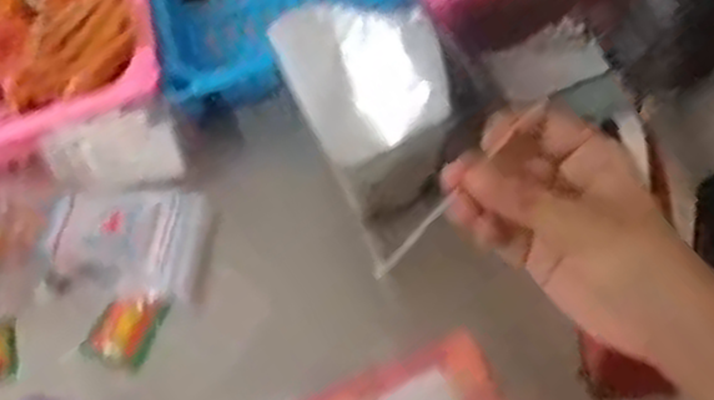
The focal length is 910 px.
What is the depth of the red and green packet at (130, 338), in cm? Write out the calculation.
Edges: (143, 298), (111, 366)
Actual size ≈ 5.0 cm
Size in the image = √((143 - 111)² + (366 - 298)²) = 75 px
Depth = focal length · actual size / size in the image = 910 · 5.0 / 75 = 60.7 cm
